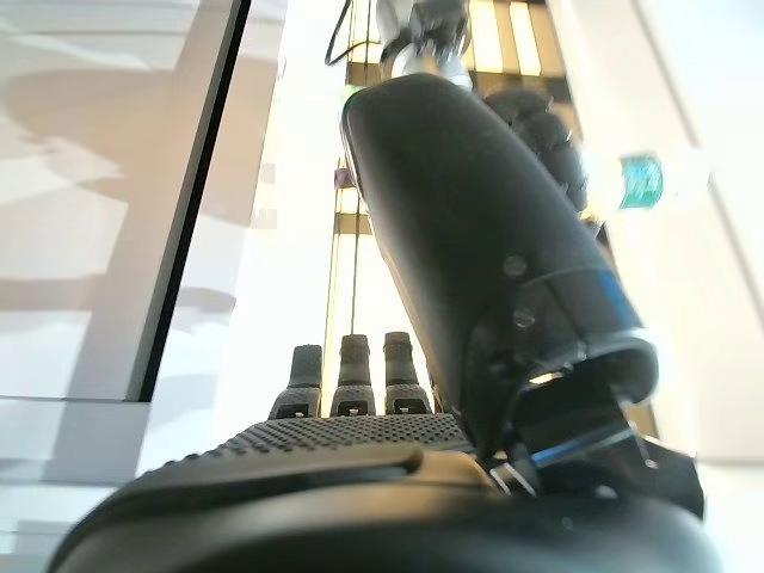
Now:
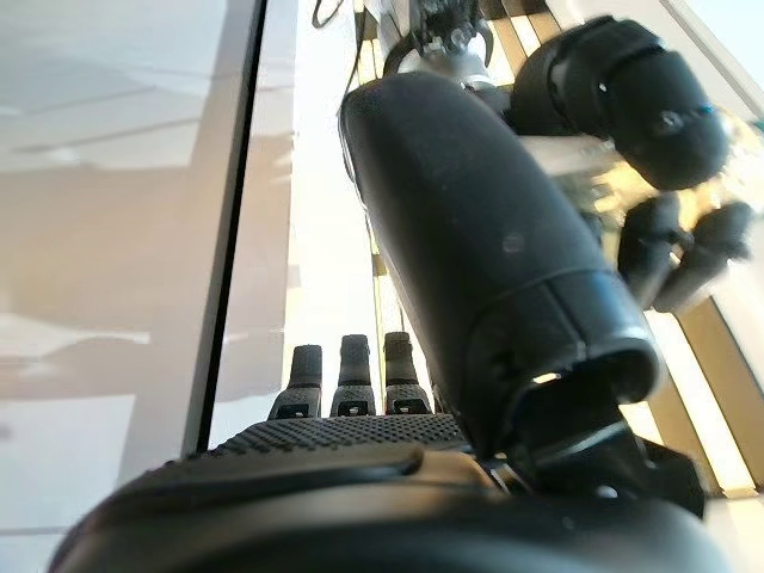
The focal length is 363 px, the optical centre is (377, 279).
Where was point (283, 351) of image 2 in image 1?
[243, 272]
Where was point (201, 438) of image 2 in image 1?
[159, 337]
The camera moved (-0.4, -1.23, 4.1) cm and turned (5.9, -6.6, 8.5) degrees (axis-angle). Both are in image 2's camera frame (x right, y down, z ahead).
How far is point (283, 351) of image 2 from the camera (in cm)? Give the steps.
In image 1: (243, 272)
Lens distortion: small
Corrected for the turn = (243, 272) rotated by (-5.9, 6.6, -8.5) degrees = (291, 325)
Parallax in y = 325 − 351 = -26 px
Pixels from centre = 325 − 279 = 46 px
Depth = (focal length × move down − pixels from centre × move ahead) / parallax = (363 × (-1.23) − 46 × 4.1) / (-26) = (-446.49 − 188.6) / (-26) = -635.09 / (-26) = 24.4 cm
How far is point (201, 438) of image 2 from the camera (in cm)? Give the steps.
In image 1: (159, 337)
Lens distortion: small
Corrected for the turn = (159, 337) rotated by (-5.9, 6.6, -8.5) degrees = (221, 399)
Parallax in y = 399 − 438 = -39 px
Pixels from centre = 399 − 279 = 120 px
Depth = (focal length × move down − pixels from centre × move ahead) / parallax = (363 × (-1.23) − 120 × 4.1) / (-39) = (-446.49 − 492) / (-39) = -938.49 / (-39) = 24.1 cm
